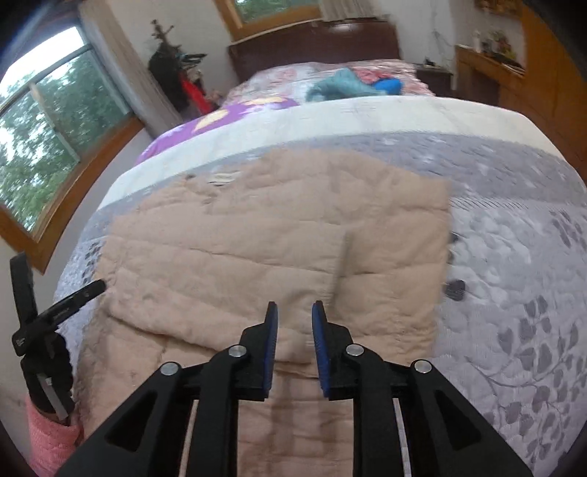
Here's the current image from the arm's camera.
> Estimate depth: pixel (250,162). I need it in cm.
35.0
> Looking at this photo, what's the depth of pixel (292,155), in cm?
31.0
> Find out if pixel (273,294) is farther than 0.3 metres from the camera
No.
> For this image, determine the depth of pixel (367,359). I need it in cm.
7.1
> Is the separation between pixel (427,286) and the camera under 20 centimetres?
Yes.
